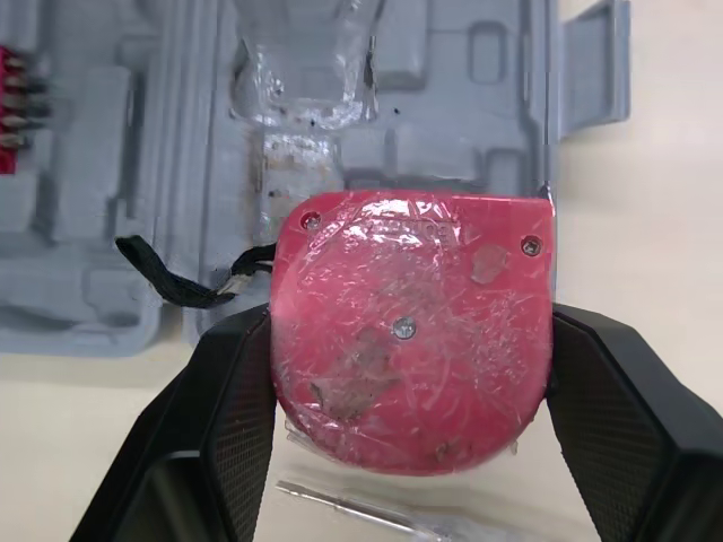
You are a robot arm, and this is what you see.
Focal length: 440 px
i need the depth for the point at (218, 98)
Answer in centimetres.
16.1 cm
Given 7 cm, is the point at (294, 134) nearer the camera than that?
No
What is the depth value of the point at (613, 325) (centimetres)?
8.1 cm
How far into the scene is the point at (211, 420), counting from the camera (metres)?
0.062 m
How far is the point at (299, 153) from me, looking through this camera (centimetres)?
16.1 cm
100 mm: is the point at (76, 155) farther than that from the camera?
Yes
